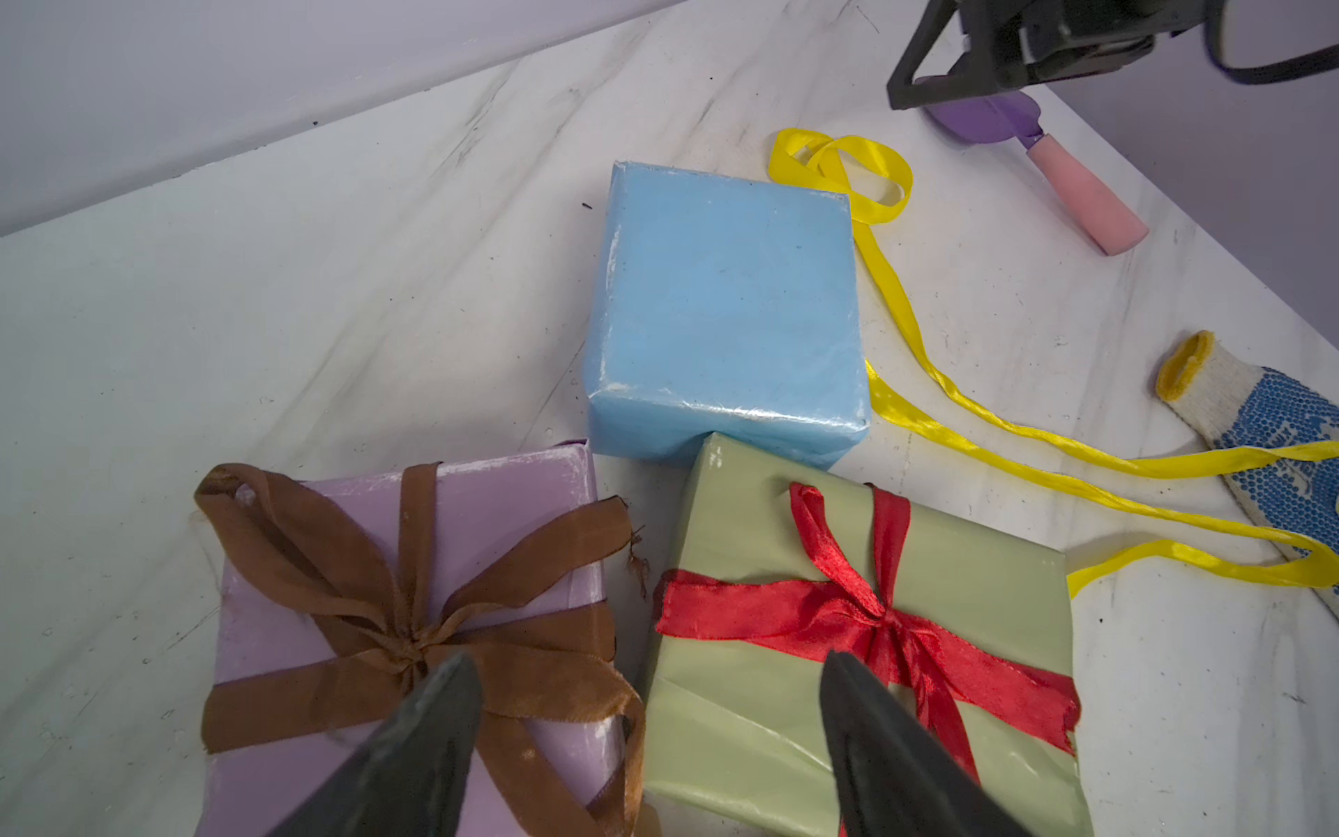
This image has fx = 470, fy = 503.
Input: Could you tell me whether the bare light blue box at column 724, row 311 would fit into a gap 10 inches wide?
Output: yes
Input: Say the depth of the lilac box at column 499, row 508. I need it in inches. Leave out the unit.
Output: 7.3
